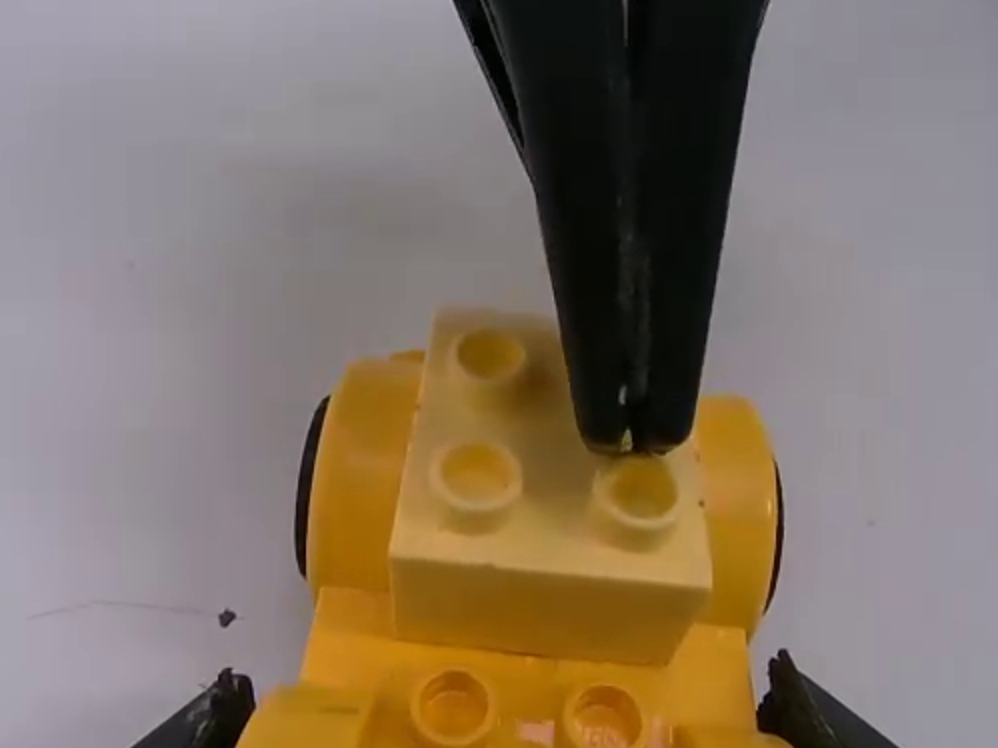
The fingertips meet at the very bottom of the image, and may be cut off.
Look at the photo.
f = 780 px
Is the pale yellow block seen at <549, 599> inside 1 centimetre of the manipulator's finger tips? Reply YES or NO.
NO
